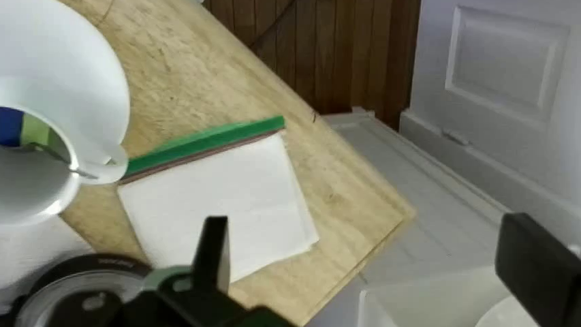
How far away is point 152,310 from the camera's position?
0.11 m

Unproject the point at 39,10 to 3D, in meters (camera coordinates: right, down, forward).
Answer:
(-0.193, -0.117, 0.378)

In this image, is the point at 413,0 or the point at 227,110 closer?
the point at 227,110

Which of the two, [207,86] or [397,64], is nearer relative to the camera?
[207,86]

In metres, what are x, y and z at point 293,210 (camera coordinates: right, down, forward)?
(0.003, 0.049, 0.523)

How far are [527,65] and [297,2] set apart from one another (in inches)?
23.43

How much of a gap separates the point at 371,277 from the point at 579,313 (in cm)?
66.1

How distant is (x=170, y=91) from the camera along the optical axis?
444 mm

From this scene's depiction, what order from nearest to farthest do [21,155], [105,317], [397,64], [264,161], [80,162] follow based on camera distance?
[105,317]
[80,162]
[21,155]
[264,161]
[397,64]

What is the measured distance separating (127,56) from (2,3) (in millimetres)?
98

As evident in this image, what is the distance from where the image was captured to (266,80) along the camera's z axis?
46.9 centimetres

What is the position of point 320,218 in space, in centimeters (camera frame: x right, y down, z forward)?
(3.2, 6.0, 54.5)

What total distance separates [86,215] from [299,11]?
1.03 m

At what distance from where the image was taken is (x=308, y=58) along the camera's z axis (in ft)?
4.67

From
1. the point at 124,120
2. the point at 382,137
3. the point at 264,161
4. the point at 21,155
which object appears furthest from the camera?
the point at 382,137

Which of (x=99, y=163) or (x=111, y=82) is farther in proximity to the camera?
(x=111, y=82)

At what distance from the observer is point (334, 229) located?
1.823 ft

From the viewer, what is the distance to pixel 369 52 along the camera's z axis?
4.805 ft

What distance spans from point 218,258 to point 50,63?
33.6 centimetres

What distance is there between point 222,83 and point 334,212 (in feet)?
0.63

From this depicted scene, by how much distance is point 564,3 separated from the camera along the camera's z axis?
3.183 ft

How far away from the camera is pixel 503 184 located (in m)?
1.19

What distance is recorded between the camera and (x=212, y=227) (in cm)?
14.4
